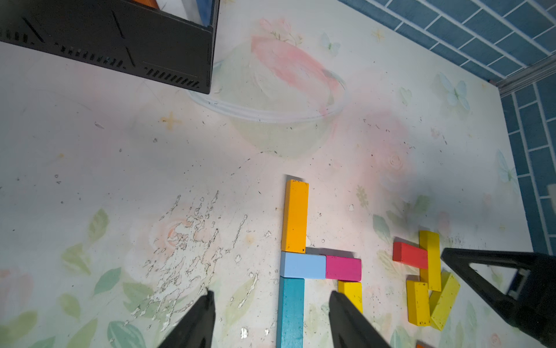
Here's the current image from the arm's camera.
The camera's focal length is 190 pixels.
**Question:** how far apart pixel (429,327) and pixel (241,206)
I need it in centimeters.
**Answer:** 36.3 centimeters

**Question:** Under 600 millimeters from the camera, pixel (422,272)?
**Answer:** yes

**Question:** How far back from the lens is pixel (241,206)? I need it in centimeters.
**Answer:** 25.2 centimeters

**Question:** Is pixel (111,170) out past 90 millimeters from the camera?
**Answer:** yes

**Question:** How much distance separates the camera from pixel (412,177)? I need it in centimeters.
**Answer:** 36.9 centimeters

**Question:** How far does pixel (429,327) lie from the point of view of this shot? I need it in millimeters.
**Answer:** 319 millimeters

